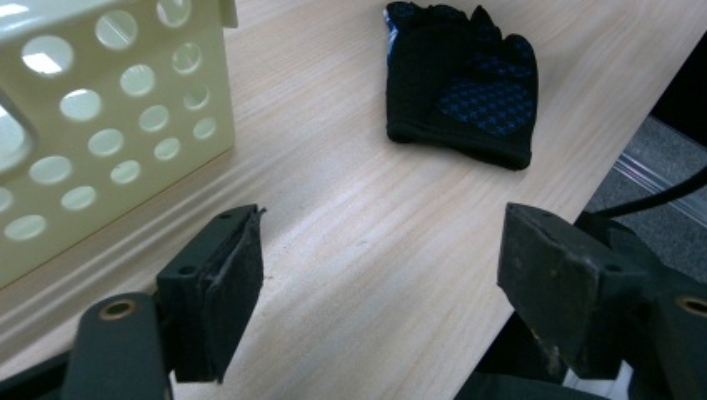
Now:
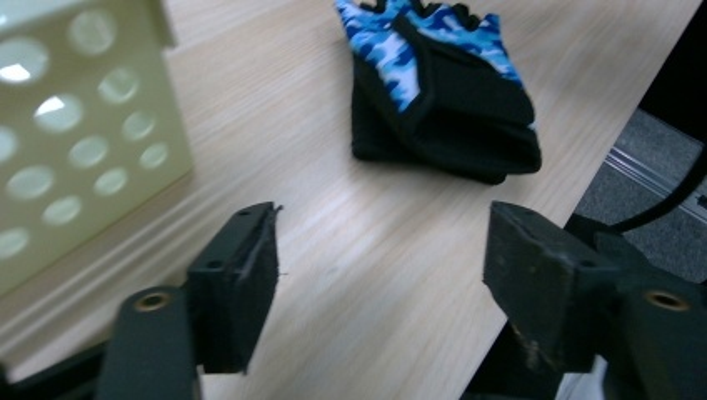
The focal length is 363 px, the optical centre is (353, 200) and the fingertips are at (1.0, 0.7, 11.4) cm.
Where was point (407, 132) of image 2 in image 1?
[436, 119]
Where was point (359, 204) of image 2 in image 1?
[388, 183]
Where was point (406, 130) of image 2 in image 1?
[434, 118]
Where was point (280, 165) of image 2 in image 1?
[315, 145]
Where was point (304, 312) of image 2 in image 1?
[318, 291]
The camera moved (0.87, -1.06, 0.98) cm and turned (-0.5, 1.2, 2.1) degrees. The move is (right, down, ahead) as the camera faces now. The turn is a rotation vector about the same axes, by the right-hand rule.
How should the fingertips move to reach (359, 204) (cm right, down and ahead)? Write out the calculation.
Match in image 1: (388, 183)
Lens distortion: small
Corrected for the turn = (388, 183) rotated by (0.5, -1.2, -2.1) degrees = (380, 179)
Shift in y = 179 − 204 = -25 px
Pixels from centre = 179 − 200 = -21 px
Depth = (focal length × move down − pixels from centre × move ahead) ÷ shift = (363 × (-1.06) − (-21) × 0.98) ÷ (-25) = (-384.78 − (-20.58)) ÷ (-25) = -364.2 ÷ (-25) = 14.6 cm
Right of the camera = (x − centre x) × depth ÷ focal length = (359 − 353) × 14.6 ÷ 363 = 0.2 cm
Down from the camera = (y − centre y) × depth ÷ focal length = (204 − 200) × 14.6 ÷ 363 = 0.2 cm
Offset = (right, down, depth) − fingertips = (0.2, 0.2, 14.6) − (1.0, 0.7, 11.4) = (-0.8, -0.5, 3.2) cm
Is that point where the fingertips would close? no
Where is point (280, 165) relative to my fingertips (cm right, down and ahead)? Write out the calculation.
Match in image 1: (315, 145)
Lens distortion: small
Corrected for the turn = (315, 145) rotated by (0.5, -1.2, -2.1) degrees = (305, 143)
Shift in x = 305 − 280 = 25 px
Pixels from centre = 305 − 353 = -48 px
Depth = (focal length × move right − pixels from centre × move ahead) ÷ shift = (363 × 0.87 − (-48) × 0.98) ÷ 25 = (315.81 − (-47.04)) ÷ 25 = 362.85 ÷ 25 = 14.5 cm
Right of the camera = (x − centre x) × depth ÷ focal length = (280 − 353) × 14.5 ÷ 363 = -2.9 cm
Down from the camera = (y − centre y) × depth ÷ focal length = (165 − 200) × 14.5 ÷ 363 = -1.4 cm
Offset = (right, down, depth) − fingertips = (-2.9, -1.4, 14.5) − (1.0, 0.7, 11.4) = (-3.9, -2.1, 3.1) cm
Is that point where the fingertips would close? no
